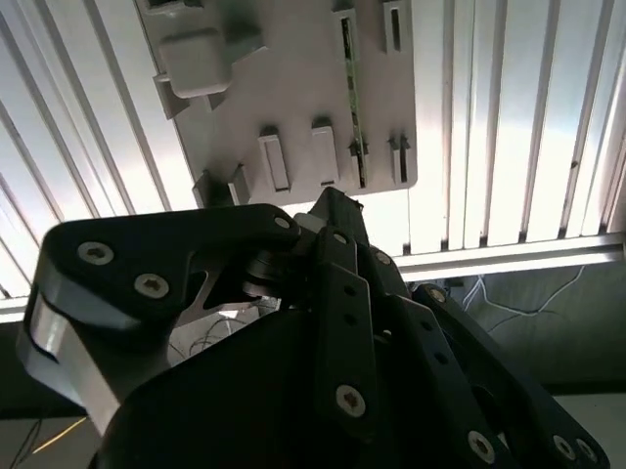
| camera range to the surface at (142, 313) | 6.9 centimeters |
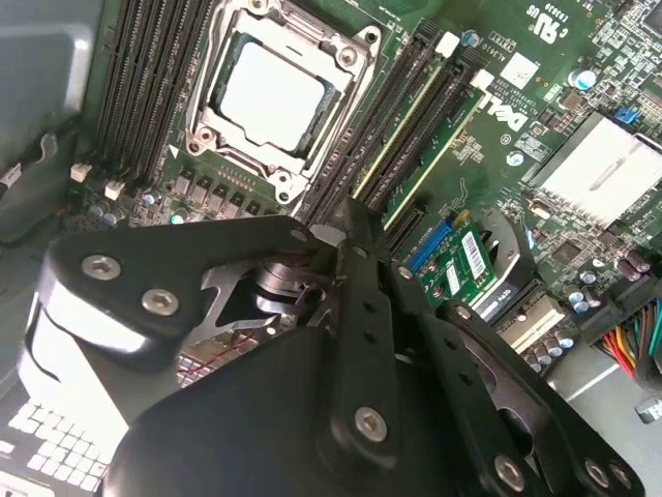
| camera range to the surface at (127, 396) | 6.9 centimeters |
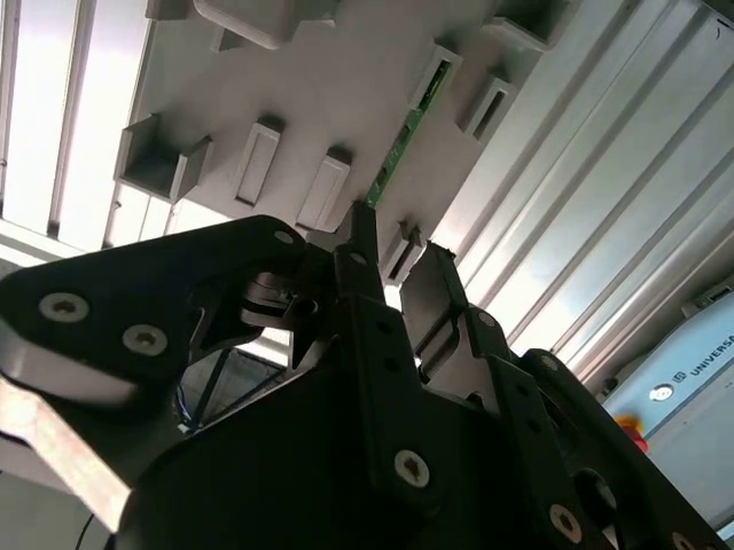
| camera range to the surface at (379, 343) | 8.7 centimeters |
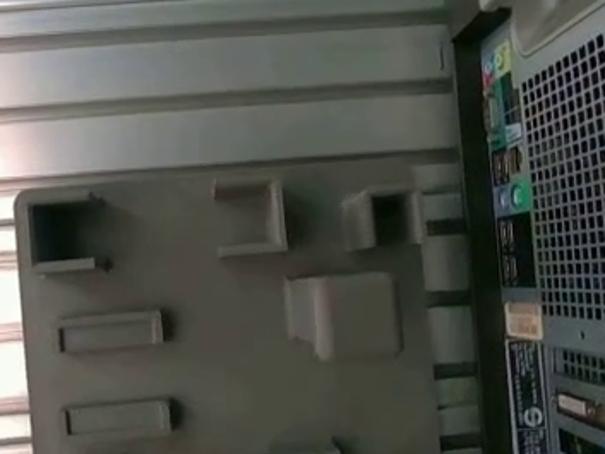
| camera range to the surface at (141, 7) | 37.4 centimeters |
